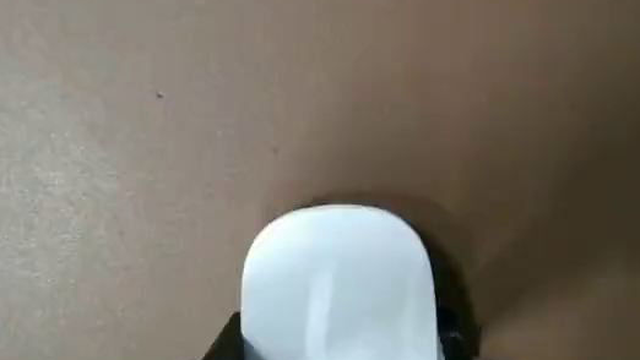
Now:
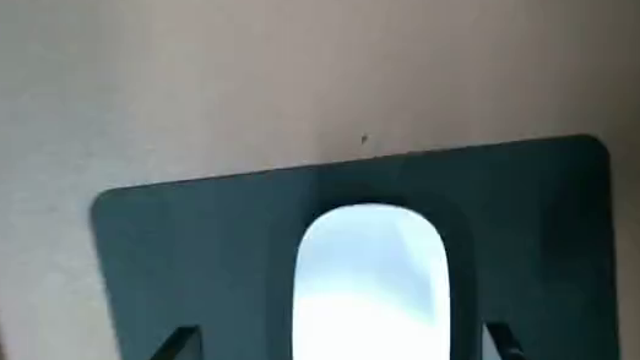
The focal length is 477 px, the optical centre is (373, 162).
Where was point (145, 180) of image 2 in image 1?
out of view
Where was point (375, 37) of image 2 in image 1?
out of view
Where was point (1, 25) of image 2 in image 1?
out of view
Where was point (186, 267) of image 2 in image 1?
out of view
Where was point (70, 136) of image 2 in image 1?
out of view
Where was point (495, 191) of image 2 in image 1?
out of view
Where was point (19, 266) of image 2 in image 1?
out of view
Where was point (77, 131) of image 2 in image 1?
out of view
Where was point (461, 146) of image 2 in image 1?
out of view
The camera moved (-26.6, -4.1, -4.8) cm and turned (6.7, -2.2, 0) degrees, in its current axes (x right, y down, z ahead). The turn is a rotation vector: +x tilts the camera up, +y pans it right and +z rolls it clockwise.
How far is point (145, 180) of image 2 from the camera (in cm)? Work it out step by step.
Match in image 1: out of view, so can't triangulate
Depth ≈ 18.8 cm
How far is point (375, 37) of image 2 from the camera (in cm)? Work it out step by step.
Match in image 1: out of view, so can't triangulate
Depth ≈ 17.9 cm
